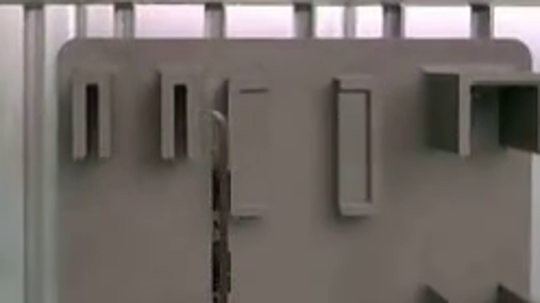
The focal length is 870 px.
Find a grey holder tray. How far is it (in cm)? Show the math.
Position in the image: (379, 201)
Edge pixels: (64, 274), (528, 274)
Apparent size = 528 − 64 = 464 px
Real size ≈ 20.3 cm
Depth = focal length × real size ÷ apparent size = 870 × 20.3 ÷ 464 = 38.1 cm
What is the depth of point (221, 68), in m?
0.373
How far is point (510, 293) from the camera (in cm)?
36.5
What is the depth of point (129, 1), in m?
0.380
